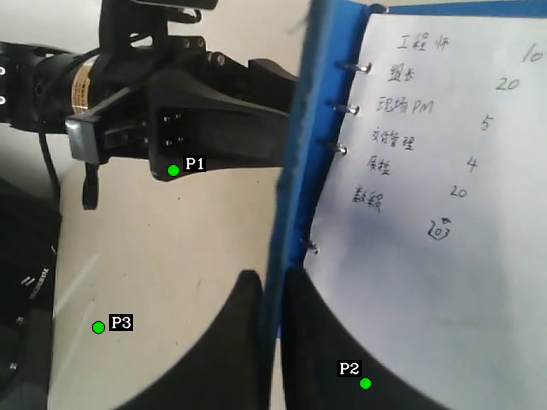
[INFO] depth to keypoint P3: 44.9 cm
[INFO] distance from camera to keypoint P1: 21.3 cm
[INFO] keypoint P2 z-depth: 6.6 cm
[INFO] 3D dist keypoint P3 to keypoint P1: 31.2 cm
